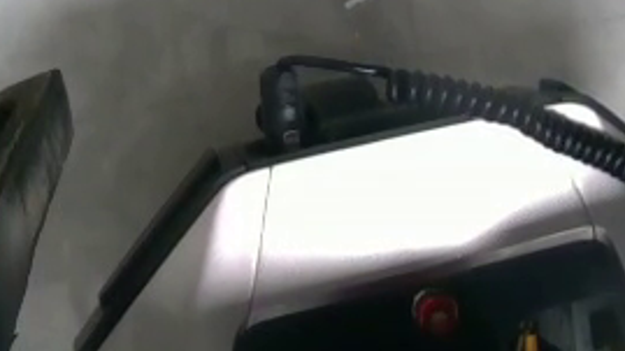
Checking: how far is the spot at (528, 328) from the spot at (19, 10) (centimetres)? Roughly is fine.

Roughly 46 cm.

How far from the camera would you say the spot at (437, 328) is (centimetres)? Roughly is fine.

Roughly 49 cm.

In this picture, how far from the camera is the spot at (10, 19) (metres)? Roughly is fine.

Roughly 0.61 m.

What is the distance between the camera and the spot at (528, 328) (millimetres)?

Roughly 518 mm.

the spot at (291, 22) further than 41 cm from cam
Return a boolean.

True

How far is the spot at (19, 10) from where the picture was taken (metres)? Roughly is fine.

Roughly 0.61 m.

